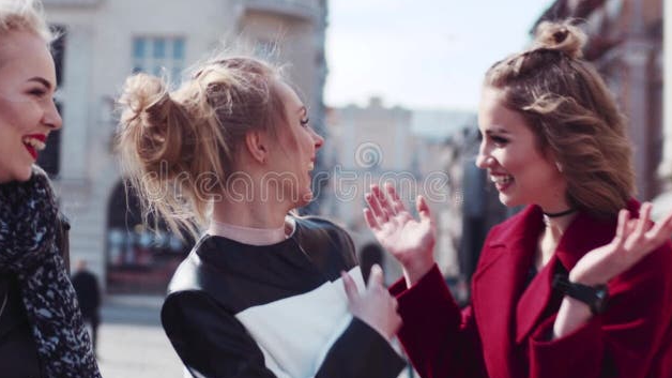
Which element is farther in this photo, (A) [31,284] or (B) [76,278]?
(B) [76,278]

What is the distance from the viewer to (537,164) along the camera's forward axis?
3104 mm

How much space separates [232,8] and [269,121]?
99.2ft

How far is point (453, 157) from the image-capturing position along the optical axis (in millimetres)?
74226

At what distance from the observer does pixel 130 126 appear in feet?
9.70

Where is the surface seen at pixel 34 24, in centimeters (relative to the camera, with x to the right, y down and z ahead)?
(-74, -40, 286)

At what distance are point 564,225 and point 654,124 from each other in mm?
33022

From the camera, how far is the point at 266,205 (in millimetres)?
2907

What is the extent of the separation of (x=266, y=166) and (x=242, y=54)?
391 mm

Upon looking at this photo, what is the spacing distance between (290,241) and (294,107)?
34cm

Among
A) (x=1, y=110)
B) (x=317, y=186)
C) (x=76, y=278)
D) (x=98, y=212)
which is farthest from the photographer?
(x=98, y=212)

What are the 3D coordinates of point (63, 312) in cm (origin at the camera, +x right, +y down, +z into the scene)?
(-66, 30, 282)

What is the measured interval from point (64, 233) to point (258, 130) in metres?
0.56

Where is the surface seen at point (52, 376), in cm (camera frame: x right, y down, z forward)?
(-66, 44, 274)

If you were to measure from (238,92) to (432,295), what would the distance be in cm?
84

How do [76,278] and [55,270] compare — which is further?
[76,278]

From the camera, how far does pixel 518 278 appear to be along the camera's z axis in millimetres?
3198

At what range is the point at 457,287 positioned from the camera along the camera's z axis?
936 inches

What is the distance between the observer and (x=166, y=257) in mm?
33126

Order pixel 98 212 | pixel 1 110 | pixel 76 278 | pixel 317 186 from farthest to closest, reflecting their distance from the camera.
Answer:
pixel 98 212
pixel 76 278
pixel 317 186
pixel 1 110

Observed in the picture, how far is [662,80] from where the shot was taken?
1337 inches

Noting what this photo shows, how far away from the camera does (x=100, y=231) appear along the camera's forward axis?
105 feet

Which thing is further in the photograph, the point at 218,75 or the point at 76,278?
the point at 76,278
